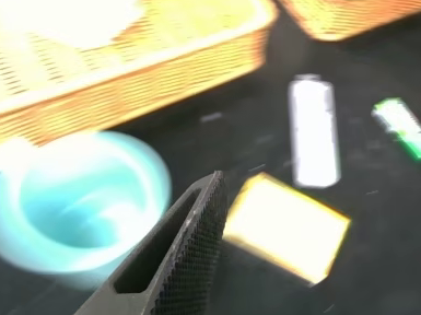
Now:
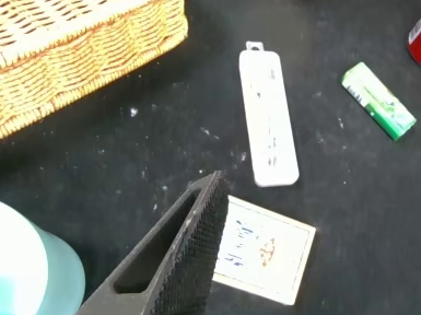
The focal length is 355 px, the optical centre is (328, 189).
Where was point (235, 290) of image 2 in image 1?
[272, 266]
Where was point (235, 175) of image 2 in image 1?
[284, 174]
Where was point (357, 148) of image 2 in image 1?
[384, 166]
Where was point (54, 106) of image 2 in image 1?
[155, 106]
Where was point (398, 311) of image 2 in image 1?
[412, 306]
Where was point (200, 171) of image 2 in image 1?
[257, 167]
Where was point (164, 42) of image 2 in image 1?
[244, 66]
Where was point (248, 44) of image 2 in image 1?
[307, 75]
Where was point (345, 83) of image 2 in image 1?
[378, 113]
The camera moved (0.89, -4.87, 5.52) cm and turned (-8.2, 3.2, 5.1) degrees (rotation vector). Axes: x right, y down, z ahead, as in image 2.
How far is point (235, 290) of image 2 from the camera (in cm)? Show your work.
In image 1: (272, 266)
Lens distortion: small
With the camera's turn undone = (272, 266) rotated by (8.2, -3.2, -5.1) degrees = (258, 220)
Disparity in y = 220 - 290 = -70 px
Pixels from centre = 220 - 189 = 31 px
Depth = (focal length · move down - pixels from centre · move ahead) / disparity = (355 · (-4.87) - 31 · 5.52) / (-70) = (-1728.85 - 171.12) / (-70) = -1899.97 / (-70) = 27.1 cm
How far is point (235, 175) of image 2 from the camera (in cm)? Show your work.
In image 1: (284, 174)
Lens distortion: small
With the camera's turn undone = (284, 174) rotated by (8.2, -3.2, -5.1) degrees = (259, 127)
Disparity in y = 127 - 175 = -48 px
Pixels from centre = 127 - 189 = -62 px
Depth = (focal length · move down - pixels from centre · move ahead) / disparity = (355 · (-4.87) - (-62) · 5.52) / (-48) = (-1728.85 - (-342.24)) / (-48) = -1386.61 / (-48) = 28.9 cm
